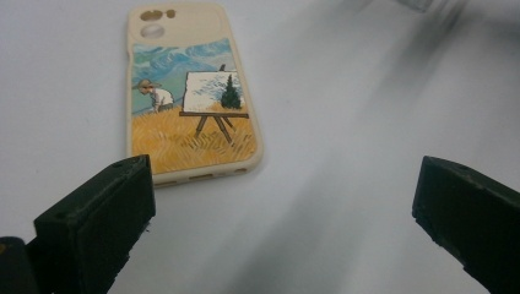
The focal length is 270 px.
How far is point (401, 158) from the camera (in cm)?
18.6
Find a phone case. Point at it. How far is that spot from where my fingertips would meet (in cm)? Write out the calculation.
Where the fingertips would meet: at (282, 164), depth ≈ 11.4 cm
Phone case: at (191, 124), depth ≈ 16.5 cm
Forward = object depth - fingertip depth = 16.5 - 11.4 = 5.1 cm
Right of the fingertips ≈ -5.2 cm
Down from the fingertips ≈ -2.2 cm
Total distance = √(forward² + right² + down²) = √(5.1² + (-5.2)² + (-2.2)²) = 7.6 cm
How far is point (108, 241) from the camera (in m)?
0.064
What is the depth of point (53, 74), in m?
0.190
